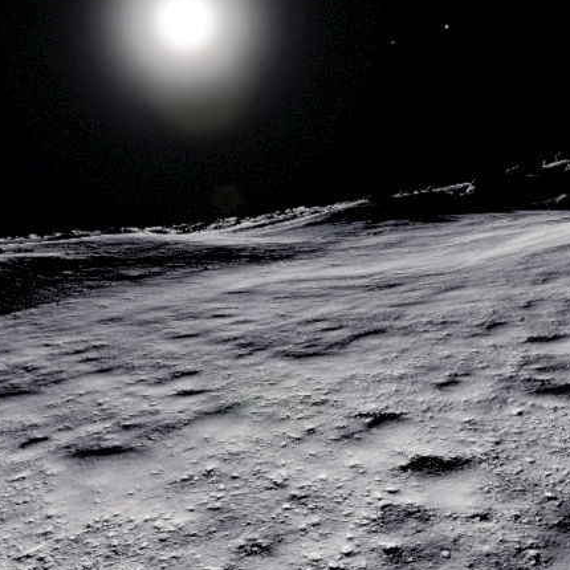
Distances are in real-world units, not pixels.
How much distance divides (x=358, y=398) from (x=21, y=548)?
4.15 metres

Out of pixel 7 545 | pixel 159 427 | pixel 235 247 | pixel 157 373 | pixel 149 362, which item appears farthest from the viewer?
pixel 235 247

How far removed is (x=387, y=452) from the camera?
4693mm

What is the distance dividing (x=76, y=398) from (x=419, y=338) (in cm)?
641

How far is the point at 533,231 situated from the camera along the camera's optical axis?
70.7ft

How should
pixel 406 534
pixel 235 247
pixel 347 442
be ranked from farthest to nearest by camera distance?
pixel 235 247 > pixel 347 442 > pixel 406 534

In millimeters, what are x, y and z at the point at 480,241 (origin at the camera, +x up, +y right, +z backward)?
(2106, 9022, -20922)

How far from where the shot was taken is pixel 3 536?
3.92m

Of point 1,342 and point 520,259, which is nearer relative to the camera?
point 1,342

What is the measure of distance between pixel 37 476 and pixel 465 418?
5018mm

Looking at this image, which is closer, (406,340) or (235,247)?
(406,340)

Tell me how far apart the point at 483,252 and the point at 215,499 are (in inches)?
651

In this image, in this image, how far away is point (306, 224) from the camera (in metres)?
41.6

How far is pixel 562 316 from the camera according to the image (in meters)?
8.32

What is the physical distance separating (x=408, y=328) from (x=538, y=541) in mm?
5908

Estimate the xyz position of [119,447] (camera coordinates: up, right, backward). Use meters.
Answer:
(-2.08, -2.15, -5.47)

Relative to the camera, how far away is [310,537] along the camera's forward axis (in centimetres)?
359

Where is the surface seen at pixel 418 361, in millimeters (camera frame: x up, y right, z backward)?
(-1206, 2114, -7326)

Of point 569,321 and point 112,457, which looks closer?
point 112,457

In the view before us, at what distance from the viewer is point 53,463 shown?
523 centimetres

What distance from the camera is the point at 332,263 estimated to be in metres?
20.7

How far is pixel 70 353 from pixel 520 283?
38.1ft

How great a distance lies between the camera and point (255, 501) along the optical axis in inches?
161
